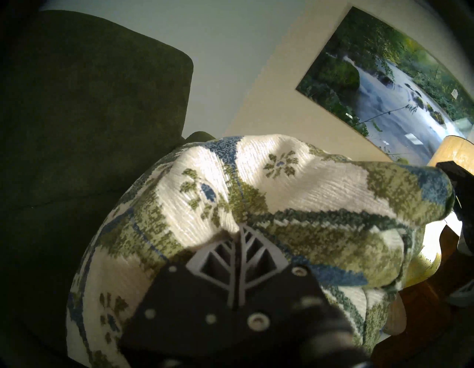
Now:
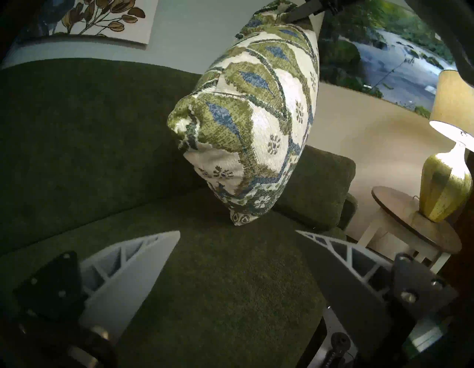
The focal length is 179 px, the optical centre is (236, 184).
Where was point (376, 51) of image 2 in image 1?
[378, 86]
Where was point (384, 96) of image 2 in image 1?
[369, 136]
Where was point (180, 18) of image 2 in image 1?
out of view
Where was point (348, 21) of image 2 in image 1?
[360, 44]
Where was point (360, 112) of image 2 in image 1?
[338, 145]
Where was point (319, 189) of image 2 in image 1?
hidden
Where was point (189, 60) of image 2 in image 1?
[159, 21]
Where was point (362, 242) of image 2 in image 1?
hidden
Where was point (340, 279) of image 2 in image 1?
on the gripper
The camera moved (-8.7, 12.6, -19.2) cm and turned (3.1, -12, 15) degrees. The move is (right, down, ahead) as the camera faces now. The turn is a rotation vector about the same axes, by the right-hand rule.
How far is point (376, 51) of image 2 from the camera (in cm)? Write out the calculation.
Same point in image 1: (378, 86)
Lens distortion: too large to triangulate
Depth by eye: about 103.6 cm
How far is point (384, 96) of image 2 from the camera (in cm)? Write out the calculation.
Same point in image 1: (369, 136)
Lens distortion: too large to triangulate
Depth by eye: about 111.4 cm
